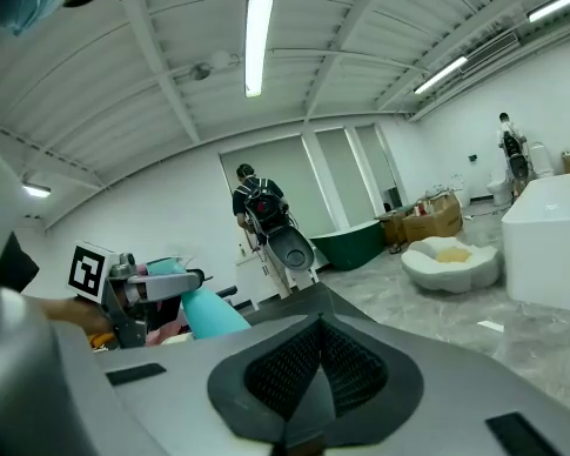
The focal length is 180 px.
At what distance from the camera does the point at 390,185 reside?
3565 millimetres

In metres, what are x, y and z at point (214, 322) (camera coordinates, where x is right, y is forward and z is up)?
(-0.101, 0.228, -0.129)

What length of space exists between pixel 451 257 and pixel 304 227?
91.46 inches

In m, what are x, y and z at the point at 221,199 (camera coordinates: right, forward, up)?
(-1.038, 2.877, 0.461)

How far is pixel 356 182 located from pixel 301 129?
1.527 metres

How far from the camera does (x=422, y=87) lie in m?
2.127

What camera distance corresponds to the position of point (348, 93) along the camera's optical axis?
2.708 metres

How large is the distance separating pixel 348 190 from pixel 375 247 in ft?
4.240

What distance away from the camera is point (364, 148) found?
11.419 feet

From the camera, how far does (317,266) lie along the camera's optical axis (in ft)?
9.783

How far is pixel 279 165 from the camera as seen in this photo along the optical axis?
10.364ft

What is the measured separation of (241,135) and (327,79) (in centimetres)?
170.5

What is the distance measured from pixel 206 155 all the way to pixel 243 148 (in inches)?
25.88

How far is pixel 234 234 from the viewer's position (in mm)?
2875

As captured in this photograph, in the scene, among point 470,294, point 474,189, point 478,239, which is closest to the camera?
point 470,294

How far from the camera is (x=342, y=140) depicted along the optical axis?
11.056 feet

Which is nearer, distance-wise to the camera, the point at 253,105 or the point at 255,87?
the point at 255,87

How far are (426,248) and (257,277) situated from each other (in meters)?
2.153

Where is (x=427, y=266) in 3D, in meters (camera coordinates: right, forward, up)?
(1.177, 1.177, -0.331)

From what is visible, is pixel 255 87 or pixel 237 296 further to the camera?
pixel 237 296

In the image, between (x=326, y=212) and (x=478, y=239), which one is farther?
(x=326, y=212)

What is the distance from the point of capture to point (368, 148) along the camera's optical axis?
137.90 inches

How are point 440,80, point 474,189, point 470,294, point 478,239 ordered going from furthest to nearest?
point 474,189 > point 440,80 > point 478,239 > point 470,294
